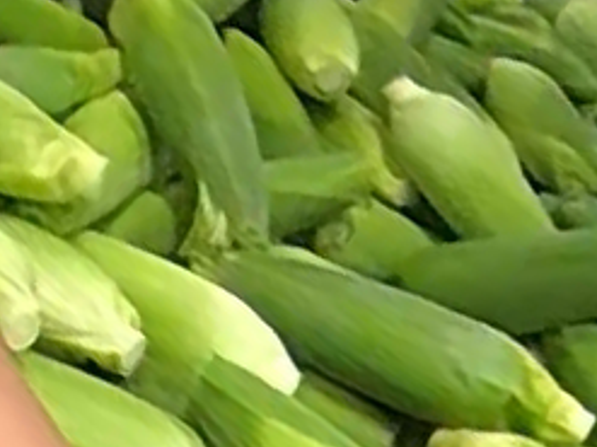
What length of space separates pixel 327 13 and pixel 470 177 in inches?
7.64

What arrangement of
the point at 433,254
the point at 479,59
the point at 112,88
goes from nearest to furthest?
the point at 112,88, the point at 433,254, the point at 479,59

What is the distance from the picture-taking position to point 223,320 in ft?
2.639

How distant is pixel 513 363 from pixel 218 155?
221 millimetres

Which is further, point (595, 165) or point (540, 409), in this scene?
point (595, 165)

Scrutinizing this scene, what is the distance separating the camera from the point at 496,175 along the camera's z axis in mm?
1044

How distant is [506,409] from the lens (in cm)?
78.9

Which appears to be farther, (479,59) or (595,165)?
(479,59)

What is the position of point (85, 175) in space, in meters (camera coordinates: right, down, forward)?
(-0.122, -0.028, 0.764)

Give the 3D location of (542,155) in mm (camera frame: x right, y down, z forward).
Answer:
(204, -57, 1167)

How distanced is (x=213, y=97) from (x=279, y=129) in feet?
0.600

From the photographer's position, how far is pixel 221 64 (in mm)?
867

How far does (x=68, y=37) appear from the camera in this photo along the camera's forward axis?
0.920m

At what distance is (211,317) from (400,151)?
0.967 feet

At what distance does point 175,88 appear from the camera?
0.879 m

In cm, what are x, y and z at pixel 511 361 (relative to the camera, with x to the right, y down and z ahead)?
(12.2, 8.0, 79.4)

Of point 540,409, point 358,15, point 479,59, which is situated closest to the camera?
point 540,409

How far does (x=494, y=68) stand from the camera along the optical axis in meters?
1.314

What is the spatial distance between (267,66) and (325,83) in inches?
2.10

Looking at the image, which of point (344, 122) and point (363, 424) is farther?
point (344, 122)

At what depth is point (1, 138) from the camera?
771 millimetres

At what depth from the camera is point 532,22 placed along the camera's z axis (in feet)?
5.416

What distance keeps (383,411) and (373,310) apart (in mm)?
60
